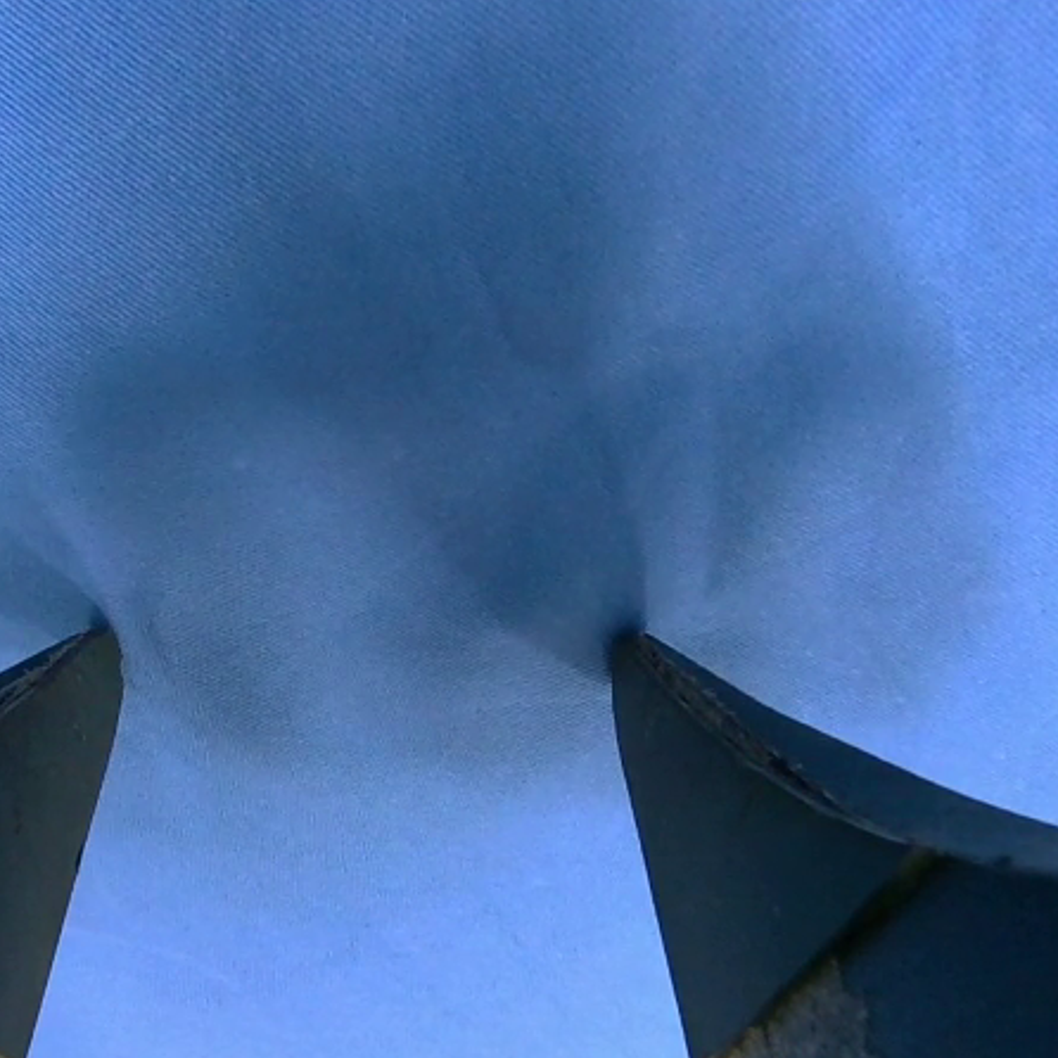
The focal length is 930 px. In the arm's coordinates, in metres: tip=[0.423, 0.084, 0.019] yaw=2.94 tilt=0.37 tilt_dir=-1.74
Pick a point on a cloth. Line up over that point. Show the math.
Cloth: at (385, 333)
Going straight down, the gripper lands at: (369, 637)
Error right in the image ≈ 0.004 m
Error up in the image ≈ 0.052 m
Image right, in the arm's axes = (cos(yaw), sin(yaw)) = (cos(2.94), sin(2.94)) = (-0.980, 0.200)
Image up, in the arm's axes = (-sin(yaw), cos(yaw)) = (-0.200, -0.980)
Move = error right · image right + error up · image up = 0.004 · (-0.980, 0.200) + 0.052 · (-0.200, -0.980) = (-0.014, -0.050) m
Goal = tip + move = (0.423, 0.084) + (-0.014, -0.050) = (0.409, 0.034) m
Length of the move = √((-0.014)² + (-0.050)²) = 0.052 m
Lined up before moving (within 0.02 m)? 0.052 ≥ 0.02, so no
